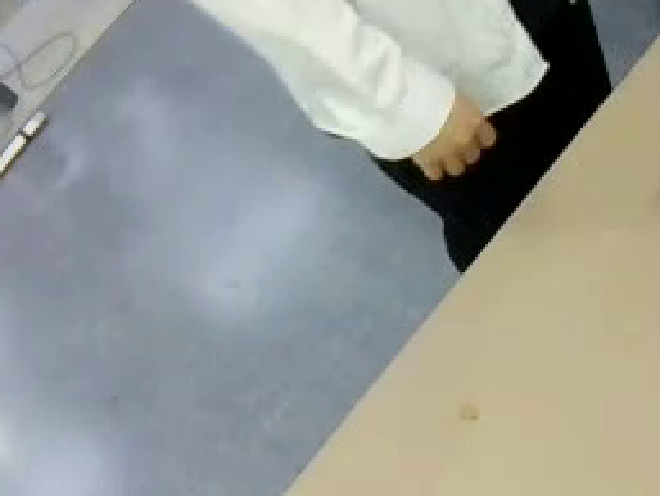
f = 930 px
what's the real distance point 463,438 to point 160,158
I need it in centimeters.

215.9 cm

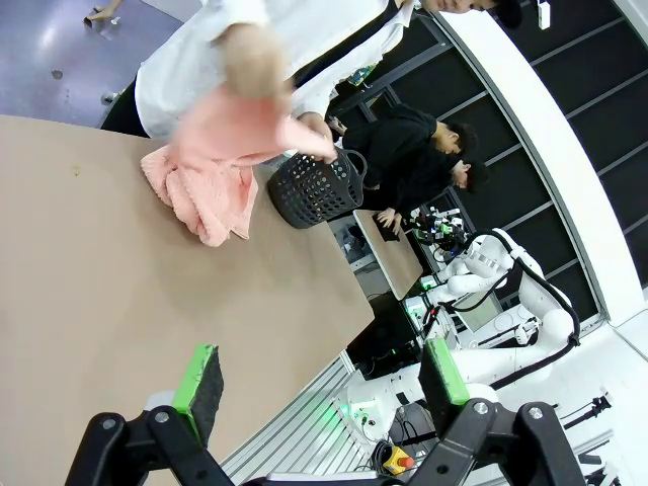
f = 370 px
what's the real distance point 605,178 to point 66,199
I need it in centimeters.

505.0 cm

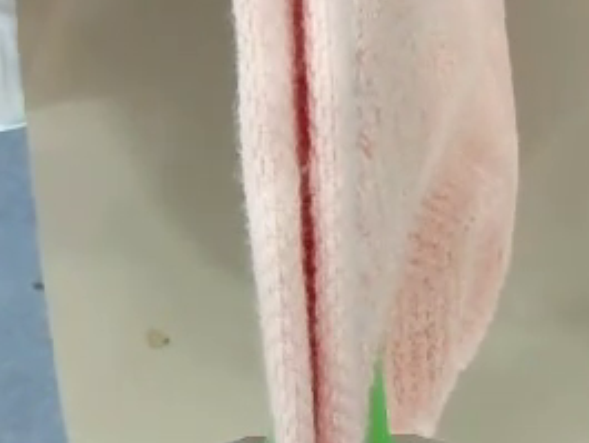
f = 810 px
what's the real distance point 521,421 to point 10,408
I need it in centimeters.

162.6 cm

